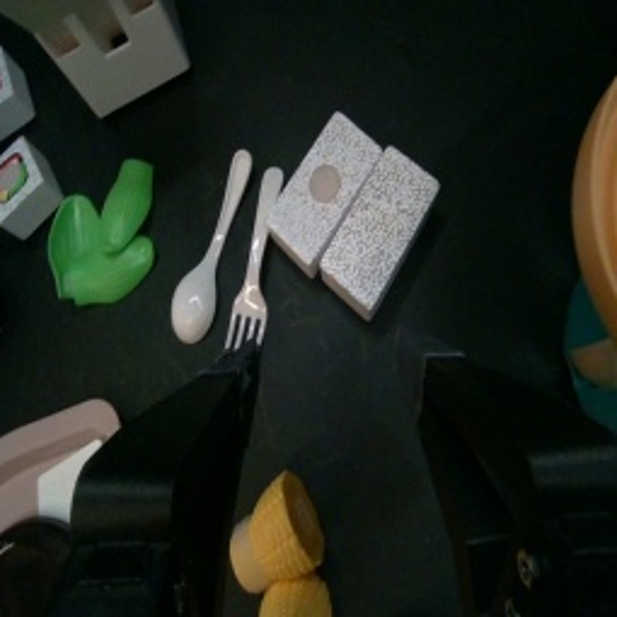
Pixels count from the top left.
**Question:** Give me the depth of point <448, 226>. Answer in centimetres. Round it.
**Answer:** About 24 cm

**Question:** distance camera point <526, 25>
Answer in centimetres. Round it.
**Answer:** About 26 cm

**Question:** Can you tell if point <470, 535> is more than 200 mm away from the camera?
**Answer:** No

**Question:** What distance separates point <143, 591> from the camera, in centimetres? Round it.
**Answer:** About 6 cm

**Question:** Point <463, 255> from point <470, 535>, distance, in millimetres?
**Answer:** About 163 mm

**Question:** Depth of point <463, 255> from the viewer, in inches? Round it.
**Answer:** About 9 in

